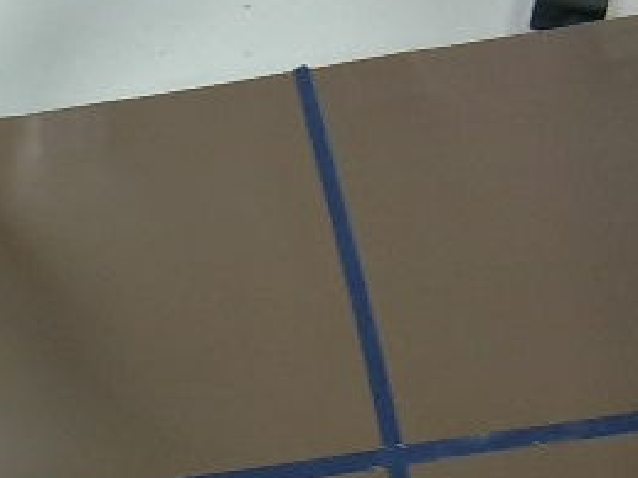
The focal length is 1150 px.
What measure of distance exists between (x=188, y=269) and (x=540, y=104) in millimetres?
217

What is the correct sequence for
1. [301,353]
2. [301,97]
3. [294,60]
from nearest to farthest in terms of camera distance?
1. [301,353]
2. [301,97]
3. [294,60]

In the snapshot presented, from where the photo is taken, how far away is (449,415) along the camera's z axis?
582 mm

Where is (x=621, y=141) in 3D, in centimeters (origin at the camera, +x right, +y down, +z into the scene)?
(16.1, -5.1, 66.0)

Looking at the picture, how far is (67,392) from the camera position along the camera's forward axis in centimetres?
58.3

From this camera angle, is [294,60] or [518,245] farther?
[294,60]

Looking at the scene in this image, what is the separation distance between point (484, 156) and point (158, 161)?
0.587 ft

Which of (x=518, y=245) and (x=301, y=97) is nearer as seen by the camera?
(x=518, y=245)

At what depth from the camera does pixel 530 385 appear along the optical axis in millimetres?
591

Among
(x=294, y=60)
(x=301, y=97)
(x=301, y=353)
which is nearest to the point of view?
(x=301, y=353)

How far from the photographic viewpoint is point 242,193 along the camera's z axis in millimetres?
642

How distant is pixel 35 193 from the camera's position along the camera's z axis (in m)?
0.640

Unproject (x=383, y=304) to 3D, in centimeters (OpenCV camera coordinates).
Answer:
(3.3, 3.4, 61.1)

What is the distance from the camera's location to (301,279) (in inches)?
24.29

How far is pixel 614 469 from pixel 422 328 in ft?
0.374

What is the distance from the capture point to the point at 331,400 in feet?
1.916

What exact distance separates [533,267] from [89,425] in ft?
0.803

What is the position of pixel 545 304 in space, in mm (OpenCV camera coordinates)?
(115, 34, 612)

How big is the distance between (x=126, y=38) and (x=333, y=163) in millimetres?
218

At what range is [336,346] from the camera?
59.9 cm

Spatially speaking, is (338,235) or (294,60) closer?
(338,235)

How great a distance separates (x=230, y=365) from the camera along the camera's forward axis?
1.942ft

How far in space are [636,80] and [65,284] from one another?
336 millimetres
